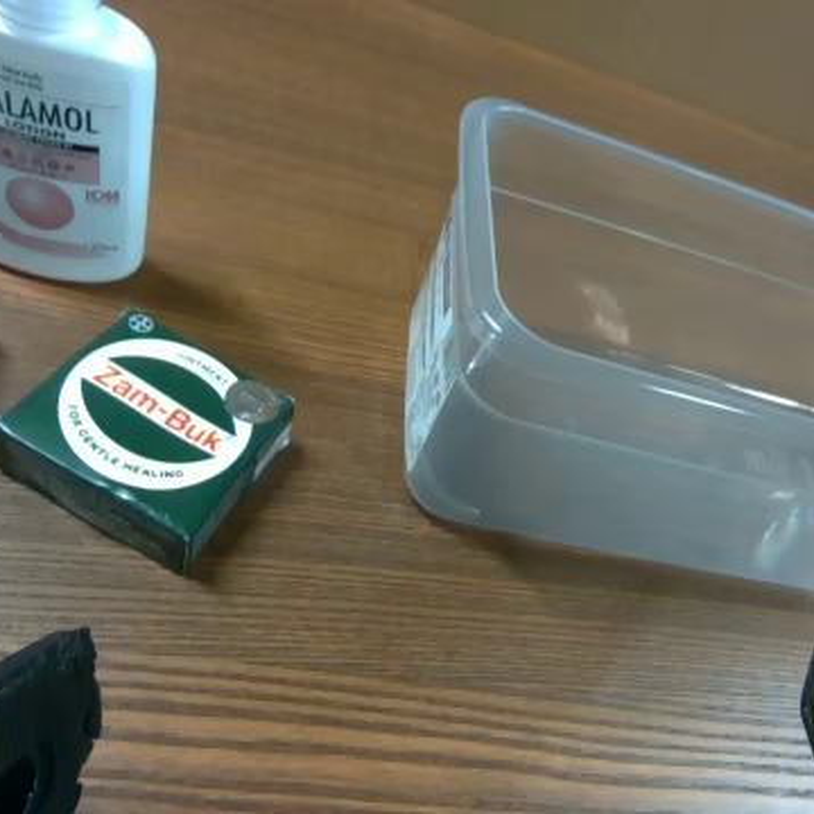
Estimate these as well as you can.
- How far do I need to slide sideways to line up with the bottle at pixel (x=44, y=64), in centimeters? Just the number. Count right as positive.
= -11.7
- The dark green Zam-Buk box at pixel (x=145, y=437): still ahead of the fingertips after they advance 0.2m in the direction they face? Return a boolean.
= false
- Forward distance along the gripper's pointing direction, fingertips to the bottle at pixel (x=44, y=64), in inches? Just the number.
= 6.2
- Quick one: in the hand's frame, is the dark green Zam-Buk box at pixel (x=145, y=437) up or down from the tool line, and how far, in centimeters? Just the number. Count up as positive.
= -3.1
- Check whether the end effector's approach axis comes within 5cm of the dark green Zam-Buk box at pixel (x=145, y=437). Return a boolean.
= false
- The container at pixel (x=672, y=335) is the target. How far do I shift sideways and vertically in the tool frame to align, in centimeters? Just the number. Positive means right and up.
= (10.7, -5.4)
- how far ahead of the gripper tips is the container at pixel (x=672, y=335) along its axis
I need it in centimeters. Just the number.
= 26.9
